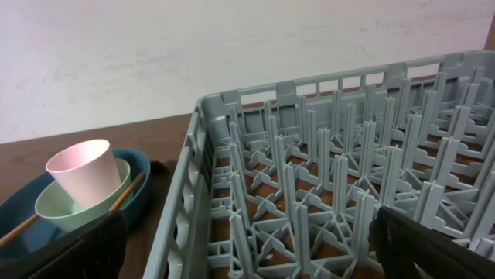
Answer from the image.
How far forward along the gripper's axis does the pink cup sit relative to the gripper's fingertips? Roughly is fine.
~0.19 metres.

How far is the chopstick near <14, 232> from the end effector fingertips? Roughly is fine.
~0.33 metres.

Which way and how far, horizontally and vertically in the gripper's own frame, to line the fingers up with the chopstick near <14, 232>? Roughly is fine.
0.26 metres left, 0.14 metres down.

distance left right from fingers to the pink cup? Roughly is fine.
0.20 metres left.

